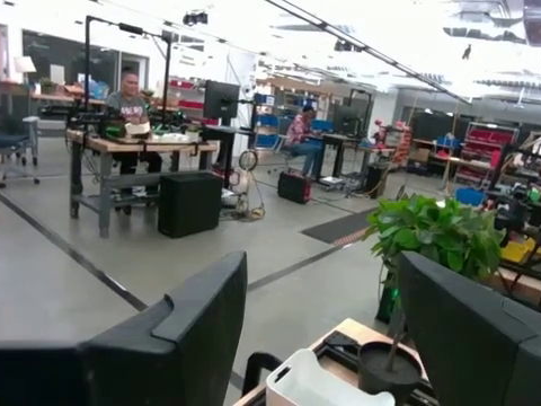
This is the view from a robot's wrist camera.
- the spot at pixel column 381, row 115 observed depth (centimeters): 539.4
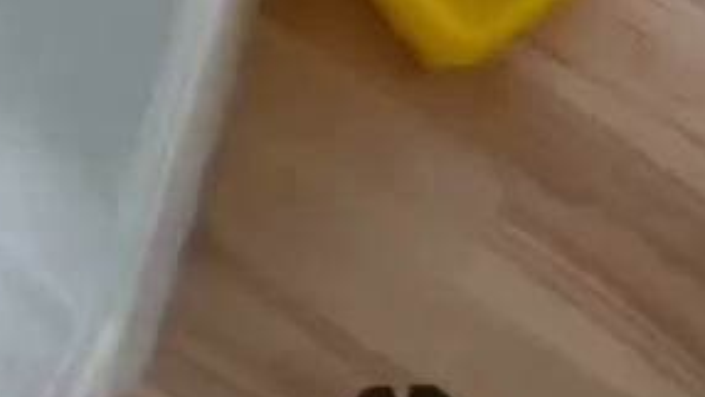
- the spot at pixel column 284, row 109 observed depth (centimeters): 29.0
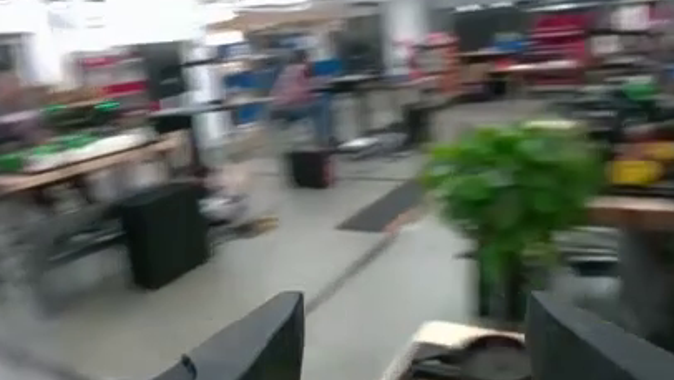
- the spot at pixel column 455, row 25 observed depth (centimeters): 535.0
